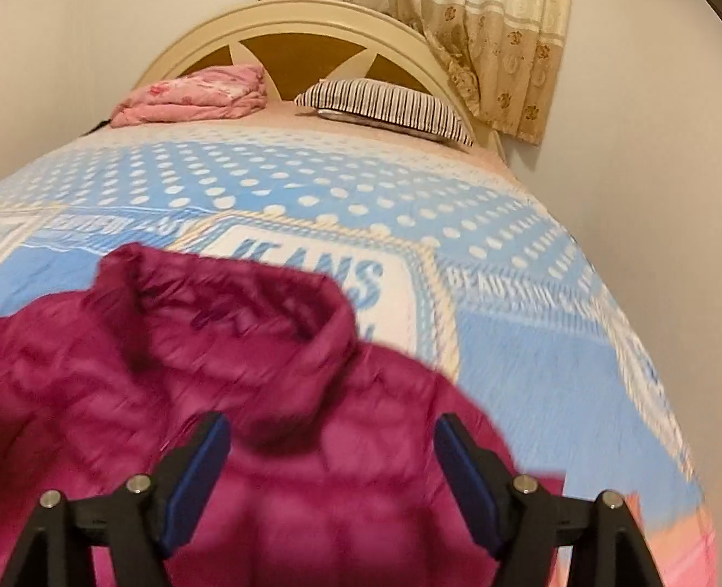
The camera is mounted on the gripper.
Operator: Would you say the spot at <321, 540> is behind the spot at <567, 271>, depth-wise, from the camera's view?
Robot: No.
Operator: For this image, determine the depth of the spot at <506, 420>. (in centimetres) Reply in plain English.
Robot: Roughly 24.3 centimeters.
Operator: In this photo, does the spot at <412, 409> lie less than 10 centimeters from the point the shot was taken from?
Robot: No.
Operator: Which object has the greater depth, the spot at <567, 482> or the spot at <585, 209>? Reply in plain English.
Robot: That would be the spot at <585, 209>.
Operator: Not the pixel distance, the real one: how far is the spot at <412, 409> from the spot at <337, 576> in centimetres? Reply in plain English.
Robot: They're about 11.5 centimeters apart.
Operator: If you measured straight from the spot at <585, 209> to the spot at <321, 540> with a ruler, what would you get in centimetres? Reply in plain English.
Robot: I get 194.1 centimeters.
